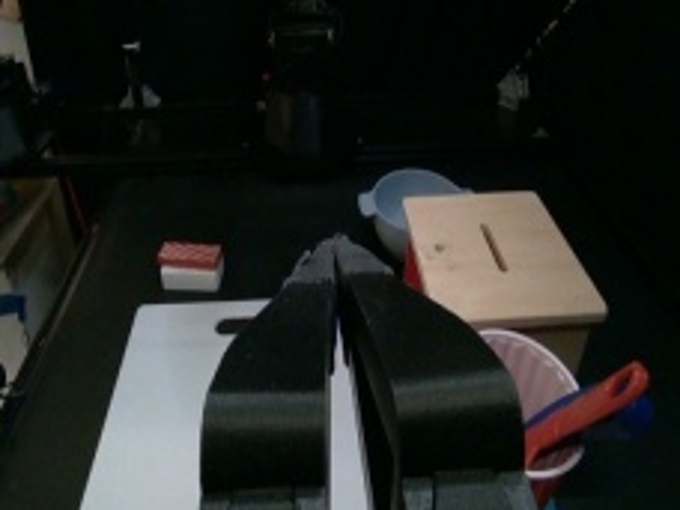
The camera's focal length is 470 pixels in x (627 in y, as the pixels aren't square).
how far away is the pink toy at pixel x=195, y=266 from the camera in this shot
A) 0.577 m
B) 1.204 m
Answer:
A
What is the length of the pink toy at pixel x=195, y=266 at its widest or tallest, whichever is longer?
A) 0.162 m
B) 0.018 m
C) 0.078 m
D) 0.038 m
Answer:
C
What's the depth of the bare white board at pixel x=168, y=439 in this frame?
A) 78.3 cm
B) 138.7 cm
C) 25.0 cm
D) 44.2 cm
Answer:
D
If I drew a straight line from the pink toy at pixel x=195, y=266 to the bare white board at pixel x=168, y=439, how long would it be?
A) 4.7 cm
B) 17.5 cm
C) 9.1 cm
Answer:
B
